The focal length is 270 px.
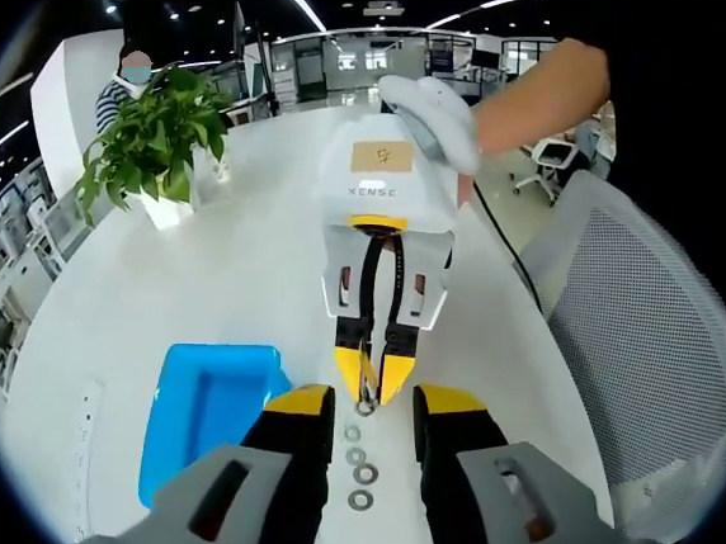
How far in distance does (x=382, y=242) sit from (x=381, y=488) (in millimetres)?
190

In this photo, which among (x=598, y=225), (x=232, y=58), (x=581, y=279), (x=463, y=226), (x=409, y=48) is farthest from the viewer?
(x=409, y=48)

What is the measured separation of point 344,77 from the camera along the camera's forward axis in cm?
451.9

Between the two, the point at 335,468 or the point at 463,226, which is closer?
the point at 335,468

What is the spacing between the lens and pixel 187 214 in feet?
1.66

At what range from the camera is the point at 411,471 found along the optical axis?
0.17 metres

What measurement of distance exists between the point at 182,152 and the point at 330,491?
0.55 m

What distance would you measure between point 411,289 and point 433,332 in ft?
0.38

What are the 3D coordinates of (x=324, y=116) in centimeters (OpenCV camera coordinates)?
(-20.3, -79.2, 118.9)

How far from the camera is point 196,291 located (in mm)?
333

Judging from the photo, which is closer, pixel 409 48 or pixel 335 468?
pixel 335 468

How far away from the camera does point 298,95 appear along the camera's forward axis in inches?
188.31

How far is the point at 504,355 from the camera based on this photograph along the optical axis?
232 millimetres

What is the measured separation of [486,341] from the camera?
9.71 inches

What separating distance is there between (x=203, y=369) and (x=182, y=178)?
358mm

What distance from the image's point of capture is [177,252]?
1.339ft

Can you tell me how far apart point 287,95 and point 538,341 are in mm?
6244

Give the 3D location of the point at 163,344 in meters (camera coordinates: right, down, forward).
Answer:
(-0.257, 0.094, 0.264)

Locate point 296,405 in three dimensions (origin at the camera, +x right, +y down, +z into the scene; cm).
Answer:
(-2.6, 5.1, 9.1)

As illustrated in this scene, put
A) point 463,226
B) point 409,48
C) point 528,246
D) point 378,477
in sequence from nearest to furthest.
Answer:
point 378,477 → point 528,246 → point 463,226 → point 409,48

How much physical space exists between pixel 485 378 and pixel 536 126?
0.23 metres

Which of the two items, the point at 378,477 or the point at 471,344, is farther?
the point at 471,344

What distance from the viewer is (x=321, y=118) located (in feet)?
3.74
